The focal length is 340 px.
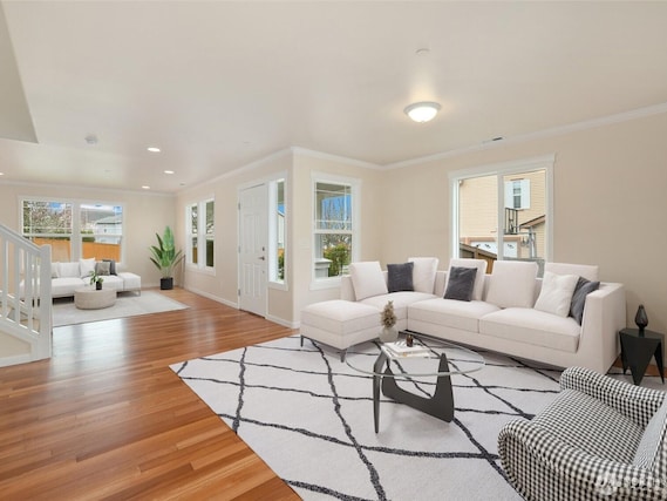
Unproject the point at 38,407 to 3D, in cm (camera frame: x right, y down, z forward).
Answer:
(-214, 114, 242)

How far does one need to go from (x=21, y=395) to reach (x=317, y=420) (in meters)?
2.32

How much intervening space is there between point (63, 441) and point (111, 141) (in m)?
3.63

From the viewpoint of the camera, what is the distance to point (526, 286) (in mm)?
3721

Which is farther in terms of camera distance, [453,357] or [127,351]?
[127,351]

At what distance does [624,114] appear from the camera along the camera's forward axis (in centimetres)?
349

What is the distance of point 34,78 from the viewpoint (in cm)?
263

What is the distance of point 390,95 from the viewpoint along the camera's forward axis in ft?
9.90

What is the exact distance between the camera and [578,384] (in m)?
1.69

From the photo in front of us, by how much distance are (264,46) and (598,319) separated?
328 centimetres

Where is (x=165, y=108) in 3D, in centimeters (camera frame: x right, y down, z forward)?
(-163, -138, 327)

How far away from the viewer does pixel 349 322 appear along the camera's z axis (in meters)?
3.42

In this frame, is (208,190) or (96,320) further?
(208,190)

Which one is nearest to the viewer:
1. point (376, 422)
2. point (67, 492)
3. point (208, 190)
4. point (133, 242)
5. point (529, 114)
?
point (67, 492)

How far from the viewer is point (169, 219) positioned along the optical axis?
8.88 metres

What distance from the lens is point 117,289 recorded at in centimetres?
689

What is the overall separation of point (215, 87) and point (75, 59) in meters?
0.95

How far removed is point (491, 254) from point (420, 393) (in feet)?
9.04

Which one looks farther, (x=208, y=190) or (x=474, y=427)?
(x=208, y=190)

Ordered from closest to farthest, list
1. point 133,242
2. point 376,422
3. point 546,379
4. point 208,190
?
point 376,422
point 546,379
point 208,190
point 133,242

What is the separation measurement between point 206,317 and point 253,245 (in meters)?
1.34

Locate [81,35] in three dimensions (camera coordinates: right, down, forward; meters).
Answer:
(-1.59, -1.35, 2.11)

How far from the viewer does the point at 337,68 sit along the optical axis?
2.55m
